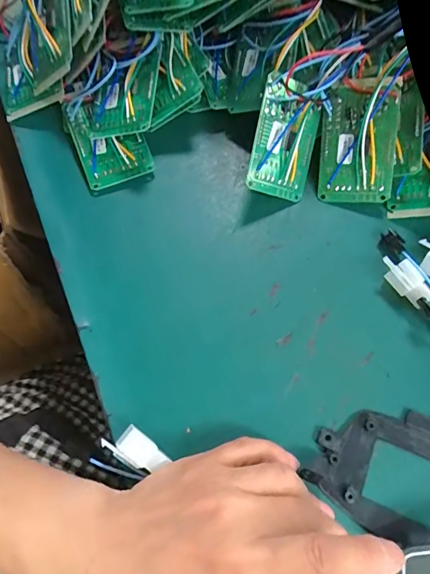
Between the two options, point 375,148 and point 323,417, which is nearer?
point 323,417

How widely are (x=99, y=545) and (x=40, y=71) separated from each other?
0.302 metres

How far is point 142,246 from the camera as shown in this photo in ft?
0.910

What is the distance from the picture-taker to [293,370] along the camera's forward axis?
256 millimetres

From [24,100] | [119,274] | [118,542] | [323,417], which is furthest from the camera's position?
[24,100]

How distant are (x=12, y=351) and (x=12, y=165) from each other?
25.7cm

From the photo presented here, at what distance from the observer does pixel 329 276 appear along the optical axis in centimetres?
27.4

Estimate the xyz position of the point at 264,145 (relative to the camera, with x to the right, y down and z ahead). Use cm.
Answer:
(3.3, -9.3, 27.0)

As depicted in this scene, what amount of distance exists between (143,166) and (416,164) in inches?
7.48

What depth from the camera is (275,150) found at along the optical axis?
0.274 m

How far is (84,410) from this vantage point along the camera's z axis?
41.5cm

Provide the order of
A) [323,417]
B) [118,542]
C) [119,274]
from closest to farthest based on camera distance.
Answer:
[118,542] → [323,417] → [119,274]

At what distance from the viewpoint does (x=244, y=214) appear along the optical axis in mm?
291

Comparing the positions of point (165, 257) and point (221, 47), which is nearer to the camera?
point (165, 257)

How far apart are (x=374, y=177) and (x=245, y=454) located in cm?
20.2

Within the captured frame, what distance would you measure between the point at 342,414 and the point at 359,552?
8.4cm

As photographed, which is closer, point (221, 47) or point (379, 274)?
point (379, 274)

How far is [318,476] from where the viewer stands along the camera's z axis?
224 mm

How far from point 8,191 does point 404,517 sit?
61.7 cm

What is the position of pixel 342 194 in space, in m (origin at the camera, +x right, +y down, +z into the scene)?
(0.091, -0.066, 0.292)

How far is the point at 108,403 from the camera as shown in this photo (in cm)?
24.3

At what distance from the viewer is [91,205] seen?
0.292 m

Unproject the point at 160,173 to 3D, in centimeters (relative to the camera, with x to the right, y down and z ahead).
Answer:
(-4.0, -8.3, 29.9)
